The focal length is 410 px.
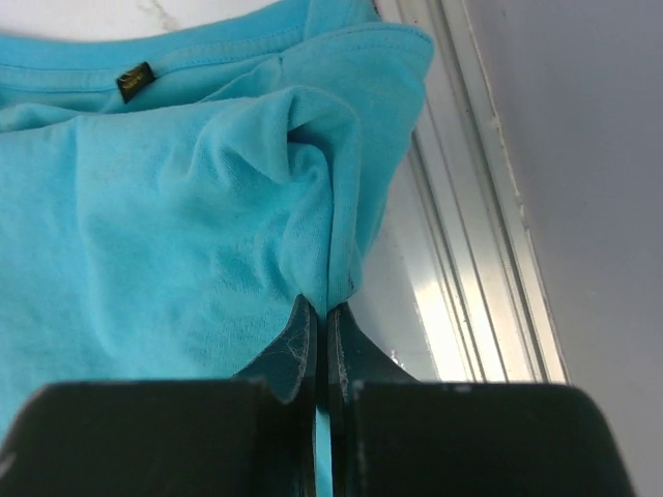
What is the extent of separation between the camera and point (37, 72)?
0.591 ft

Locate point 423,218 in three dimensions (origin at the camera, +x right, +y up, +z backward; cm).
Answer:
(4.4, 1.4, -19.0)

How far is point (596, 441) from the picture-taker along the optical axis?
3.1 centimetres

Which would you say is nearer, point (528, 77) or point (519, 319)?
point (528, 77)

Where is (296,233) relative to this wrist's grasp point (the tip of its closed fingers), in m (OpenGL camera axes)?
(-0.009, 0.026, 0.012)

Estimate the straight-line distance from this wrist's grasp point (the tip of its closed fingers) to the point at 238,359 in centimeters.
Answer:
4.1

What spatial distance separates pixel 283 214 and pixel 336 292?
3.6 cm

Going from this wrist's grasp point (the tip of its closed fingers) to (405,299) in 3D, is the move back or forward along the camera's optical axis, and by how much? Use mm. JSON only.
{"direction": "forward", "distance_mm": 37}

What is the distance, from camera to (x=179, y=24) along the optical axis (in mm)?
181

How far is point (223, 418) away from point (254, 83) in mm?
164

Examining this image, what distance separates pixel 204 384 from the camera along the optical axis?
34mm

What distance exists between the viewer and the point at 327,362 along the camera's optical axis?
8.7cm

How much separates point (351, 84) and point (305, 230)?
5.7 cm

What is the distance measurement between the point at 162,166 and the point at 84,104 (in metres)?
0.064

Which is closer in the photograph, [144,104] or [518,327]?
[144,104]

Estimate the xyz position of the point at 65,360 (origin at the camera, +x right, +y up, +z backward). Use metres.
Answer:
(-0.117, -0.050, -0.178)

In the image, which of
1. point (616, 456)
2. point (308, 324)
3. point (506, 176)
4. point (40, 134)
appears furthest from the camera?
point (506, 176)

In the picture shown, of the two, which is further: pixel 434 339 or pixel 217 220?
pixel 434 339

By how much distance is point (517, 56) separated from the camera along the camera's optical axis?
0.599ft

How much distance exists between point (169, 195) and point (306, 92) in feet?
0.207

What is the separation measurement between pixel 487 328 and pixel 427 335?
0.115 ft

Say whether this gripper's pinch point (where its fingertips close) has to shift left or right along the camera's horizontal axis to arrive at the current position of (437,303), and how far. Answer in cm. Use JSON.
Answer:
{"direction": "right", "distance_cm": 5.3}

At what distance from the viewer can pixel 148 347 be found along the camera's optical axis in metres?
0.168

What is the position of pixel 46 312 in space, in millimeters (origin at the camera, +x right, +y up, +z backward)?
(-126, -28, -178)

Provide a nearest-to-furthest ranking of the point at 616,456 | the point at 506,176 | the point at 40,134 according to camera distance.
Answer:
the point at 616,456
the point at 40,134
the point at 506,176

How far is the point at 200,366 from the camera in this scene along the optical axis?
0.160 metres

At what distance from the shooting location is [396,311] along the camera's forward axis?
18.7cm
